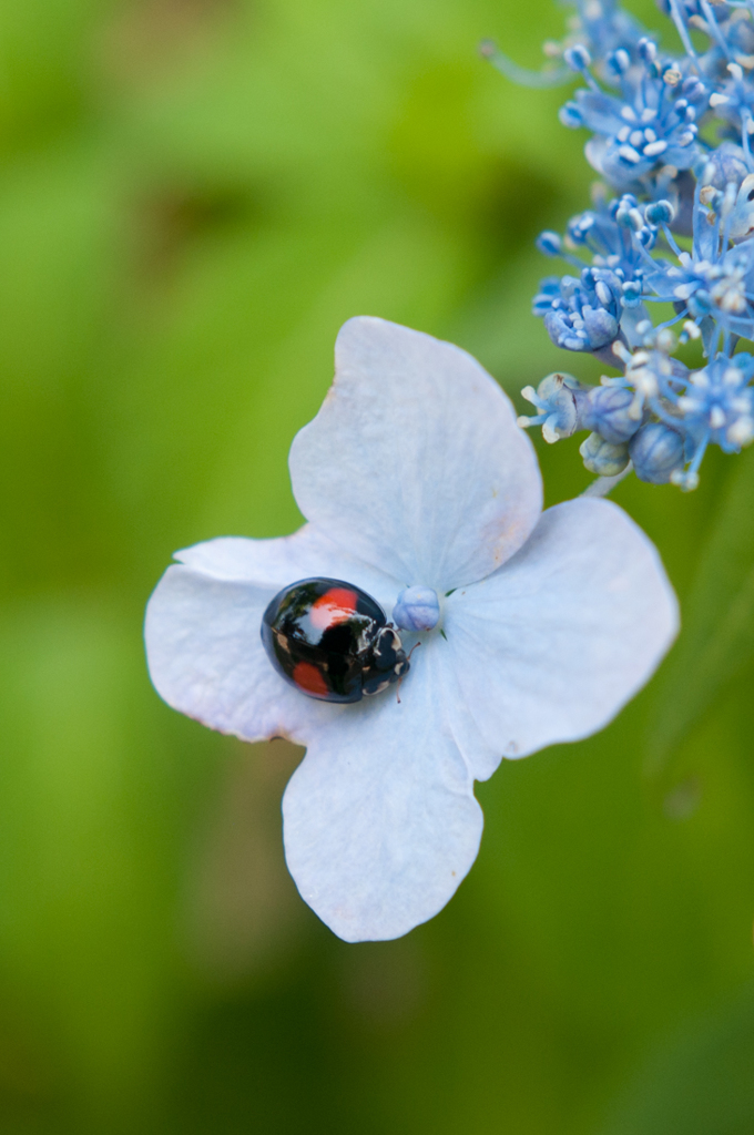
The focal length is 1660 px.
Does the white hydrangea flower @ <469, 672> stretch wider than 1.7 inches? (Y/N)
N
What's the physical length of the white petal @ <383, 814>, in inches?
0.5 inches
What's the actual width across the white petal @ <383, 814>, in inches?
0.3 inches
